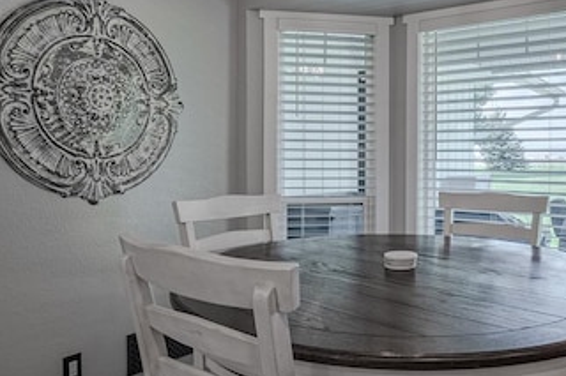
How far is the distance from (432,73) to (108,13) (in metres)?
1.76

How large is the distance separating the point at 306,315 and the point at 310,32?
231 centimetres

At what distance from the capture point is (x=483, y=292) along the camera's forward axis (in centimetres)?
144

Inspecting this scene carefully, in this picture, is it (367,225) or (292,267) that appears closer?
(292,267)

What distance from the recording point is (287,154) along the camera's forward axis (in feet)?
10.8

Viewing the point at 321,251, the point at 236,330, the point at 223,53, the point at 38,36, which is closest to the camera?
the point at 236,330

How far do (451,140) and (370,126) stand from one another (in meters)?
0.52

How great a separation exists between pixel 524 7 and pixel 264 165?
5.72 feet

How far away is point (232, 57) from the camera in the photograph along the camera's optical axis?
329cm

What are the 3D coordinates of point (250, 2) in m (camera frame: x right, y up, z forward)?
(-0.18, 1.11, 3.20)

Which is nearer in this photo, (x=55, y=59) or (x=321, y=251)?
(x=321, y=251)

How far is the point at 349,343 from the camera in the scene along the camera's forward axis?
1.12 m

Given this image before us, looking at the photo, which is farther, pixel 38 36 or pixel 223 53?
pixel 223 53

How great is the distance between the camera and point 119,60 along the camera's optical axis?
269cm

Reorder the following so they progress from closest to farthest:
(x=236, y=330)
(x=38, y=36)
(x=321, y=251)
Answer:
(x=236, y=330) → (x=321, y=251) → (x=38, y=36)

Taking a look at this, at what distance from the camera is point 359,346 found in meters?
1.10

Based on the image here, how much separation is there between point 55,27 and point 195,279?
1840mm

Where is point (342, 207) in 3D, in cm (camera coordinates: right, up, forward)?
(39, -12, 331)

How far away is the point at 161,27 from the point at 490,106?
1.83 meters

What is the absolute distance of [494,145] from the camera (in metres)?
2.82

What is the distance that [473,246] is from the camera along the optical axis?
6.88 feet

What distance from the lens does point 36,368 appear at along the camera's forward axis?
2523 mm

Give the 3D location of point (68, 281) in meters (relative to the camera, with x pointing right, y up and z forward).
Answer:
(-0.94, -0.42, 2.62)
